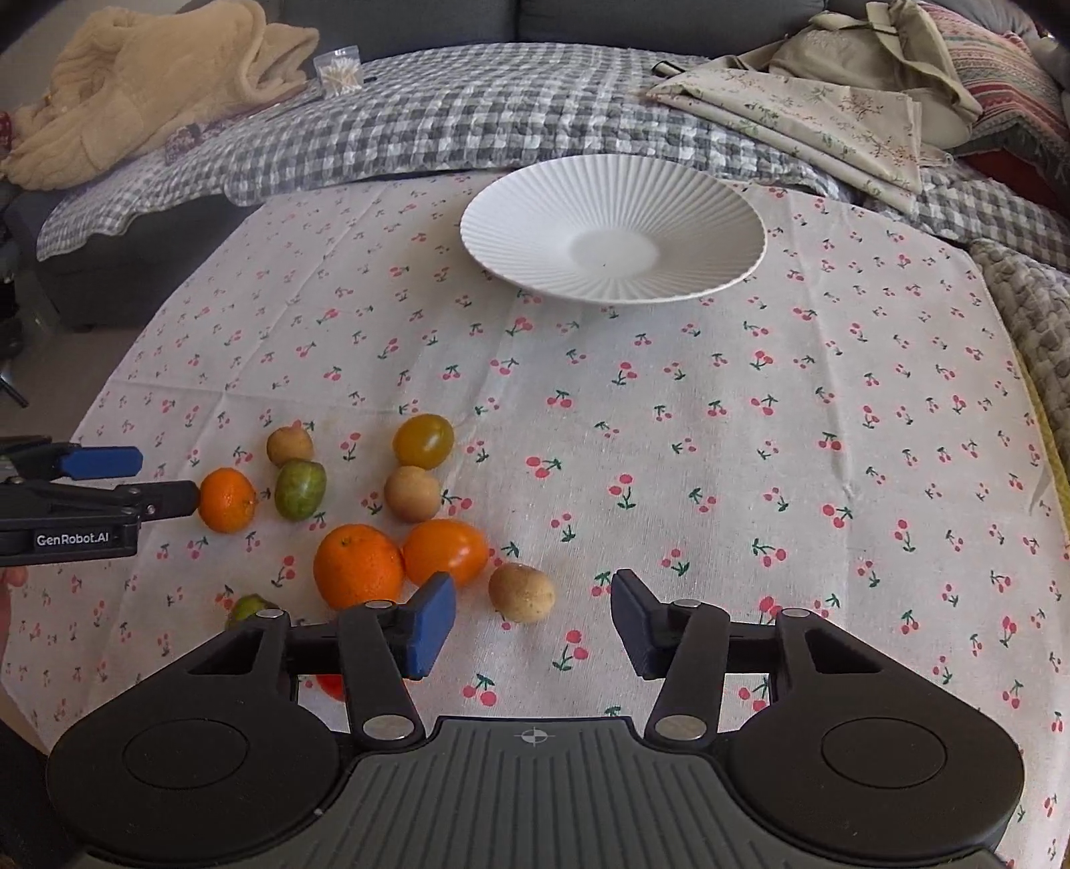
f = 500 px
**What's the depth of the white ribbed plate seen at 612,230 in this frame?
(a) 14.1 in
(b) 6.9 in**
(a) 14.1 in

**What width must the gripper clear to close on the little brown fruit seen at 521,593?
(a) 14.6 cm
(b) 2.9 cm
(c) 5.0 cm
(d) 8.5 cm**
(b) 2.9 cm

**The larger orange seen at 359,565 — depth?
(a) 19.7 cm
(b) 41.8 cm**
(a) 19.7 cm

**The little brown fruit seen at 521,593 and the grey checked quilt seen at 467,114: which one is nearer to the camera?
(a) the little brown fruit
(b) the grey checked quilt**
(a) the little brown fruit

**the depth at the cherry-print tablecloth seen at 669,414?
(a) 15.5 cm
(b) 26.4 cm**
(b) 26.4 cm

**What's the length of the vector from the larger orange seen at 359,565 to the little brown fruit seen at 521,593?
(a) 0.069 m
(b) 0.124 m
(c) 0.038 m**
(a) 0.069 m

